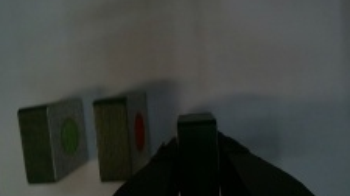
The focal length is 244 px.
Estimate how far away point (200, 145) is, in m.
0.104
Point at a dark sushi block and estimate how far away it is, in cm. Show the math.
Position in the image: (196, 156)
Edge pixels: (180, 163), (219, 161)
Span in pixels = √((219 - 180)² + (163 - 161)²) = 39 px
Physical span ≈ 1.7 cm
Depth = focal length · physical span / span in pixels = 244 · 1.7 / 39 = 10.6 cm
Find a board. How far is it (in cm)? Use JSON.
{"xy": [265, 31], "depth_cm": 15.7}
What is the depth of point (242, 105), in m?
0.163
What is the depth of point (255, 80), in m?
0.160
